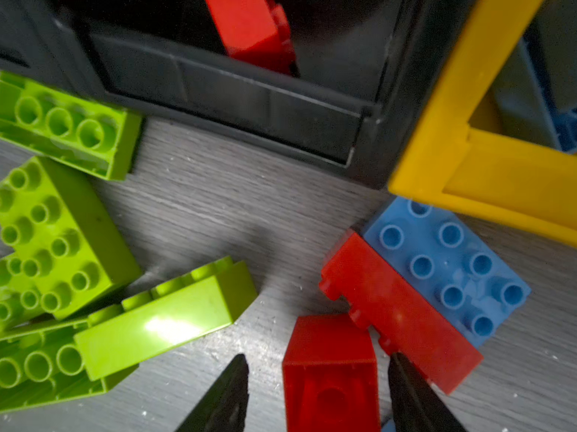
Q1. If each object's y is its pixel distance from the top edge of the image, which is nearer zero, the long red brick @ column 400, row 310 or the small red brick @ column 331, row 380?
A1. The long red brick

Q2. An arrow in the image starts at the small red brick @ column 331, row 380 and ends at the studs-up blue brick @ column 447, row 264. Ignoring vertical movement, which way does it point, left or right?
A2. Right

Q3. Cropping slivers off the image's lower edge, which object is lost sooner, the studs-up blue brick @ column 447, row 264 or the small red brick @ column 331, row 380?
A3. The small red brick

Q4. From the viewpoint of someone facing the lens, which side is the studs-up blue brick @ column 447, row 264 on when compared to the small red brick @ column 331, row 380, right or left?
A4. Left

